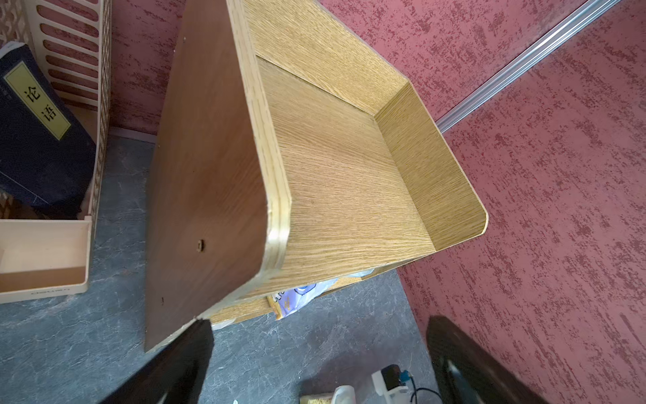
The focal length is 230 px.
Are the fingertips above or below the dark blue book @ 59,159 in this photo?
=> Below.
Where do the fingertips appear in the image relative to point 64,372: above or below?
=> Above.
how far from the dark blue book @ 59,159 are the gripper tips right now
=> 17.2 in.
